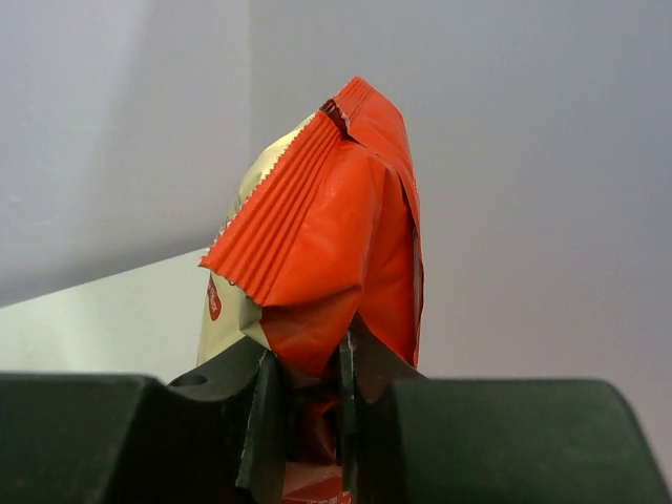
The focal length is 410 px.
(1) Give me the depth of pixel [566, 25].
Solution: About 41cm.
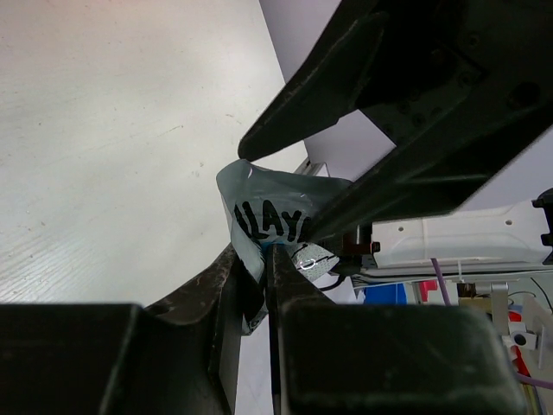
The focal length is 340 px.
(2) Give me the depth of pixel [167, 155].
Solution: About 35cm.
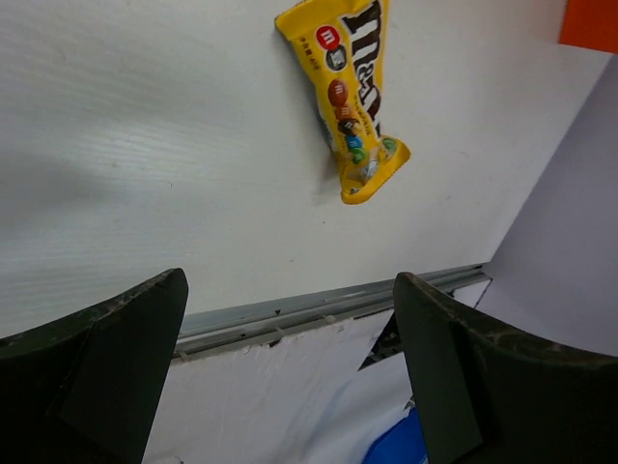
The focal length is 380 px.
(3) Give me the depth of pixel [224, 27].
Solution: About 17cm.
